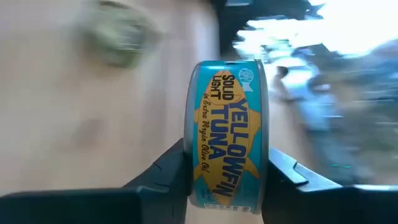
The blue yellowfin tuna can at (227, 133) is roughly 3 centimeters across.
The actual length of the blue yellowfin tuna can at (227, 133) is close to 6 centimeters.
